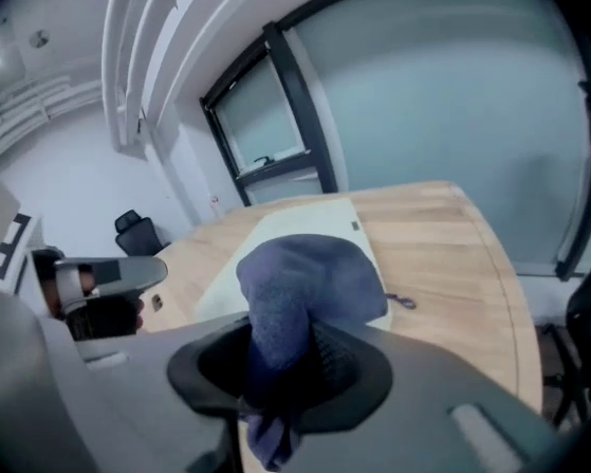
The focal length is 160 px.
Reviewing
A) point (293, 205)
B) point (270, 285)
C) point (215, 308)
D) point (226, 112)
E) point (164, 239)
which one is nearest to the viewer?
point (270, 285)

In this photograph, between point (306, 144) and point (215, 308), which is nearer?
point (215, 308)

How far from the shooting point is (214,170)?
50.86 inches

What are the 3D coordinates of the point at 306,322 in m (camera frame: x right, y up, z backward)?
(0.007, -0.050, -0.087)

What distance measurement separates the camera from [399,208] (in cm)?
38.4

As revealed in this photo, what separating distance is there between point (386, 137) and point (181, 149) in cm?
169.9

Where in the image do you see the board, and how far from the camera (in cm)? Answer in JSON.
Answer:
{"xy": [291, 225], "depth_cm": 34.3}

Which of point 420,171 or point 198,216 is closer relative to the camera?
point 420,171

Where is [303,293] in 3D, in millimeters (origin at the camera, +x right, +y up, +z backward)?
(6, -36, -97)

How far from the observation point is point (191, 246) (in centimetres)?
68.9

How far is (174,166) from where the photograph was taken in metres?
1.498

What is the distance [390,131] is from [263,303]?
0.984 metres

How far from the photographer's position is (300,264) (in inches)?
4.50

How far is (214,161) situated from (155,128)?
1.092 meters

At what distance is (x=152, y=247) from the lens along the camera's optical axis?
4.927 ft

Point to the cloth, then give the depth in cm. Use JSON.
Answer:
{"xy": [307, 279], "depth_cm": 10.6}

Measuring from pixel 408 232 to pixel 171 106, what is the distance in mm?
1872

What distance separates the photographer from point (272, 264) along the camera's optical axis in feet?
0.357

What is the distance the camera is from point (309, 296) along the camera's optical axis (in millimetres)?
99
